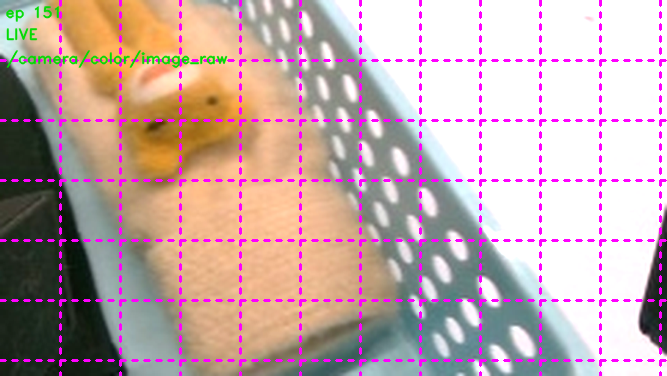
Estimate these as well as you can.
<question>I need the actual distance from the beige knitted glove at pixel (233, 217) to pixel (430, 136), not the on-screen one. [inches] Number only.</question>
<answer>2.6</answer>
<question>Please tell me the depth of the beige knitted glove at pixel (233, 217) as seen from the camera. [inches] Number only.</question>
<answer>7.4</answer>
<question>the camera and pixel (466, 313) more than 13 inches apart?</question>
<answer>nope</answer>
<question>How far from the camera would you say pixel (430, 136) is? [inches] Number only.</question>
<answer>6.5</answer>
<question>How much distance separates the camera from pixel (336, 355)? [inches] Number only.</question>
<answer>8.3</answer>
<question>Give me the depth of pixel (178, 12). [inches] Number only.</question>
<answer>9.7</answer>
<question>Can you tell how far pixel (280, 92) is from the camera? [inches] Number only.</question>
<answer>8.6</answer>
